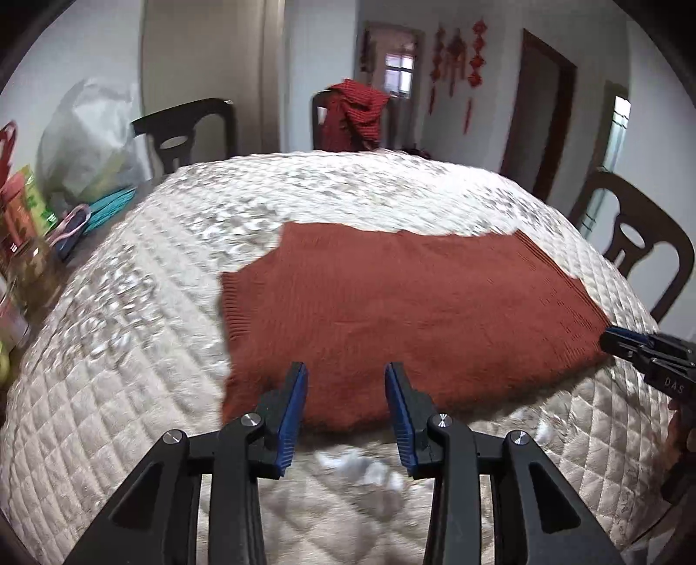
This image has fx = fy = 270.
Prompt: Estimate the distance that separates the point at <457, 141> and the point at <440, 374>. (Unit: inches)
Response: 117.4 in

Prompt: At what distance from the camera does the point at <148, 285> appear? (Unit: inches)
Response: 8.4 in

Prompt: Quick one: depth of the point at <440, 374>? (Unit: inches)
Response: 5.6 in

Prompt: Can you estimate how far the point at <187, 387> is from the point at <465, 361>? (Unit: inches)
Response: 7.0 in

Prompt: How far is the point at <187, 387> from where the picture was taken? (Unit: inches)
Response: 5.8 in

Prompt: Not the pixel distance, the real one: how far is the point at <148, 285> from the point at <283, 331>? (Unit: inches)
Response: 6.7 in

